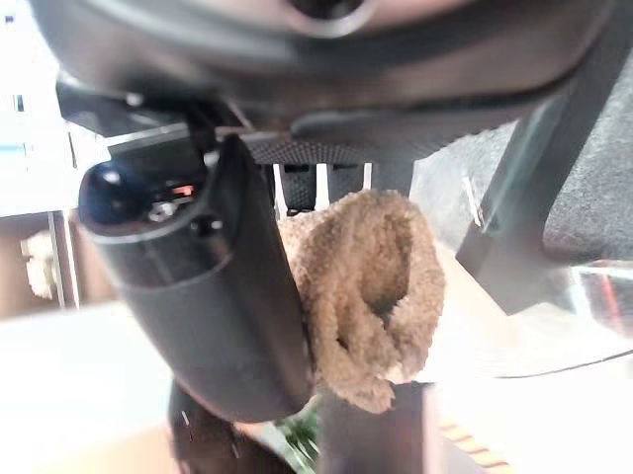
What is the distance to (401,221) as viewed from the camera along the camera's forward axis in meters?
0.088

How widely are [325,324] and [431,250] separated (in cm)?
3.9

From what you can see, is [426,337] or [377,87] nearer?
[377,87]

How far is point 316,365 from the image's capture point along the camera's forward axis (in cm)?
8.3

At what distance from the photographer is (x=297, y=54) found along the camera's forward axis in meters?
0.042

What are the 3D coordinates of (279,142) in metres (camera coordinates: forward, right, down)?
(0.076, -0.009, -0.026)

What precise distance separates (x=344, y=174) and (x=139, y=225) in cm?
8.4

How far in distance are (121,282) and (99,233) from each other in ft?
0.034

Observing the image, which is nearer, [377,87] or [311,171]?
[377,87]

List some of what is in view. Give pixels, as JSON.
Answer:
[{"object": "cloth", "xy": [371, 286]}]

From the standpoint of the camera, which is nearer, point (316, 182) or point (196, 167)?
point (196, 167)

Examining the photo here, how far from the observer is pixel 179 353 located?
6.5 centimetres

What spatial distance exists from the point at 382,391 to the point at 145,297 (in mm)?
70

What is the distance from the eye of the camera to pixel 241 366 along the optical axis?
70mm

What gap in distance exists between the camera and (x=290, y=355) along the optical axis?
0.247ft

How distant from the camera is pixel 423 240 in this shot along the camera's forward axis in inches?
3.52

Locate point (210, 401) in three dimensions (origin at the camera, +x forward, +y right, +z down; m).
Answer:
(0.076, -0.027, 0.040)

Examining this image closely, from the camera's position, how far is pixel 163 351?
6.5cm
